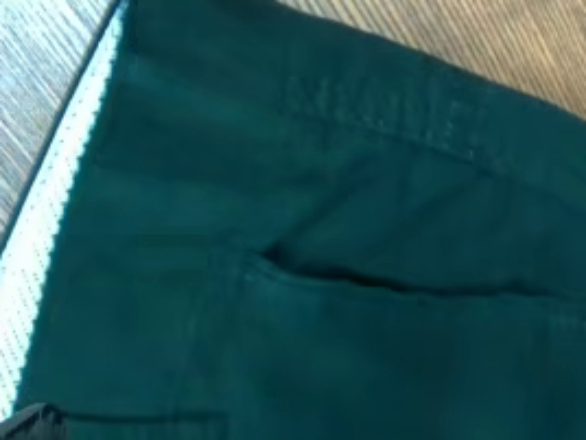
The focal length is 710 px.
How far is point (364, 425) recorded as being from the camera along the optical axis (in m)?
0.228

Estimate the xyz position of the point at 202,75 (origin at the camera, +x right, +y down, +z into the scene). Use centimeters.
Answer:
(-2.4, -4.0, 20.3)

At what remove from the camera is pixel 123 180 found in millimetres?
206

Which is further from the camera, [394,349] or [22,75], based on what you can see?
[394,349]

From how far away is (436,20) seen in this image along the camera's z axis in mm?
210

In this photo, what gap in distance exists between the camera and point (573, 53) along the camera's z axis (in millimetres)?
217

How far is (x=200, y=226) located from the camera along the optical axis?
212 mm

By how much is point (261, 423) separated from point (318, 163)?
0.081m

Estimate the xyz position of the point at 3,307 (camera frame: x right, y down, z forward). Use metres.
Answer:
(-0.075, 0.023, 0.205)

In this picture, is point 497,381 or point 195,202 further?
point 497,381

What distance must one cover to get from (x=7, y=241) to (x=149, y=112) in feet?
0.164

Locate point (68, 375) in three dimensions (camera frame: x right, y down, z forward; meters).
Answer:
(-0.060, 0.043, 0.211)

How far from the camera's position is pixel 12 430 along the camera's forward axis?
92 mm

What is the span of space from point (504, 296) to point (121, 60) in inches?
5.41

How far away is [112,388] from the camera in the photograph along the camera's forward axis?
214 mm

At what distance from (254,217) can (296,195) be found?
14 mm

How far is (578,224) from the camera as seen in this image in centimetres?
22.3

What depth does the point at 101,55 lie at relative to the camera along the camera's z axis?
20.0cm
